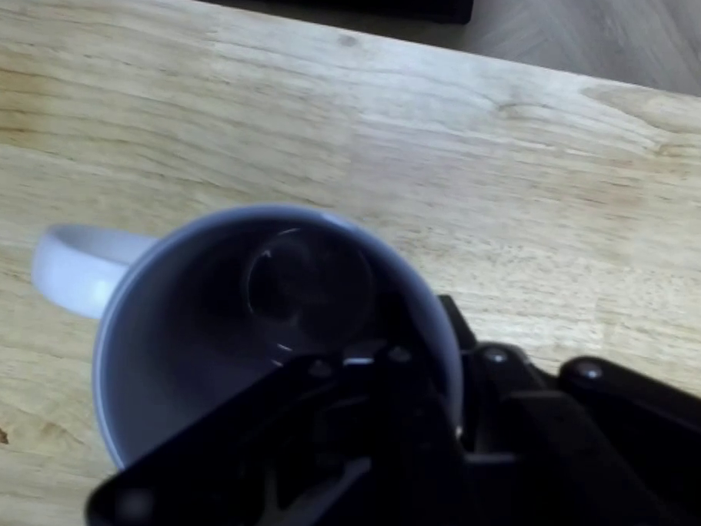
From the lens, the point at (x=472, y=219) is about 28.6 cm away.
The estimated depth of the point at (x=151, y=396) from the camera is 14.9 cm.
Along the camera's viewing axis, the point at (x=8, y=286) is 27.9 cm out.
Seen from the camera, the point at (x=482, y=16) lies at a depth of 97.3 cm.
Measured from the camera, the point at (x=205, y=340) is 19.6 cm away.
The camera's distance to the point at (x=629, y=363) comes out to 29.3 cm.
